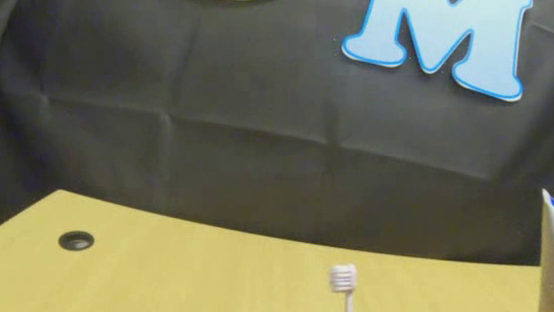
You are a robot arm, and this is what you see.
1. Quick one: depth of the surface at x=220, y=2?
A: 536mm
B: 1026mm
A
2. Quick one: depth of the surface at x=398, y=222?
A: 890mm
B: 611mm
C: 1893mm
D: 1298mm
B
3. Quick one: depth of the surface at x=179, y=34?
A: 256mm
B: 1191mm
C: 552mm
C
